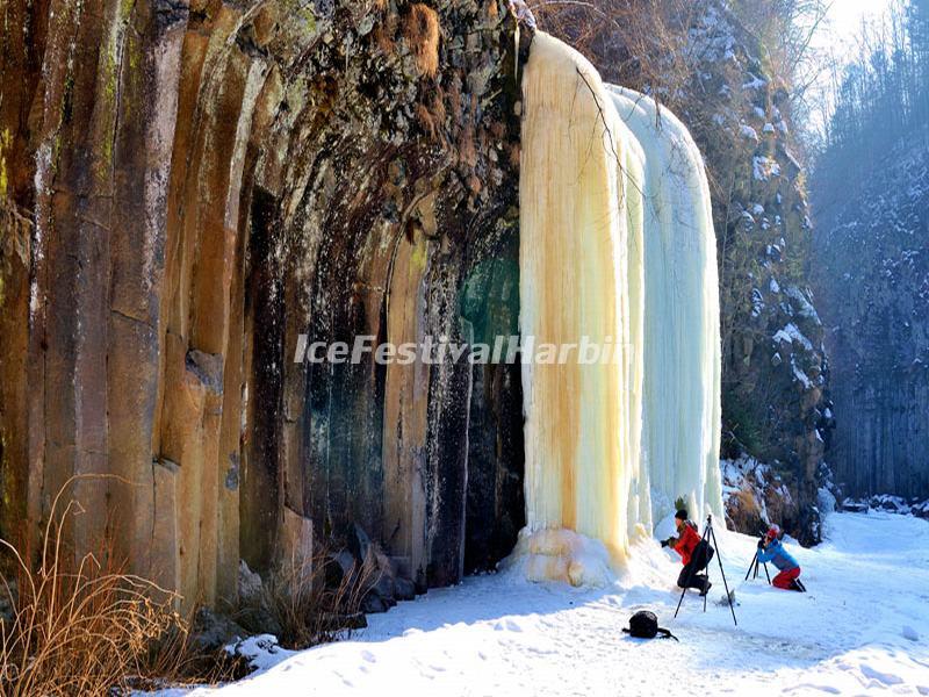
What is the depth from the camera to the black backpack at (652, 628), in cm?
653.1
